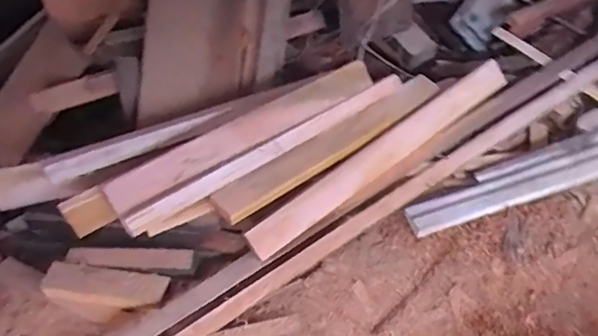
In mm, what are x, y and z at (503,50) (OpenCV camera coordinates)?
(811, -467, 2048)

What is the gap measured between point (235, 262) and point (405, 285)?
483 millimetres

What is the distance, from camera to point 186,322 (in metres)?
1.42

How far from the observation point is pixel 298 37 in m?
1.88

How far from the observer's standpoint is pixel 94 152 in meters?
1.39

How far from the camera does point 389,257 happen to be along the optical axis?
153.6 cm

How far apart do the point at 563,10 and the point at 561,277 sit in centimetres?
114.7

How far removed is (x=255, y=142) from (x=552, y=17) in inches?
52.30

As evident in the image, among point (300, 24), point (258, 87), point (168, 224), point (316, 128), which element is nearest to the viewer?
point (168, 224)

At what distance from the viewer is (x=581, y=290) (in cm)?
138.9

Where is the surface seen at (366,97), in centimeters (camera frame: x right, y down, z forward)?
(21.1, -21.9, 164.2)

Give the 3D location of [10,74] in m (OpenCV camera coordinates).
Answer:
(-0.899, -0.291, 1.776)

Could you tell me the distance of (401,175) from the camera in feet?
5.34

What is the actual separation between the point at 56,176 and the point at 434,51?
1328 mm

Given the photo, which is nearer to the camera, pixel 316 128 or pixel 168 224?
pixel 168 224

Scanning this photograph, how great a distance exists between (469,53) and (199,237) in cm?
125.8

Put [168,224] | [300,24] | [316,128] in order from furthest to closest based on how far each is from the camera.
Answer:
[300,24] → [316,128] → [168,224]

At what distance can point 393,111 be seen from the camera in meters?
1.66

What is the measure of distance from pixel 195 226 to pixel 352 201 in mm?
459

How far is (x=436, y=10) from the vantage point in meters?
2.01

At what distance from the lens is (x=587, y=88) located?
180.7cm

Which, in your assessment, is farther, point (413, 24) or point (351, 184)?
point (413, 24)

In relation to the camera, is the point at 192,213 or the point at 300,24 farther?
the point at 300,24
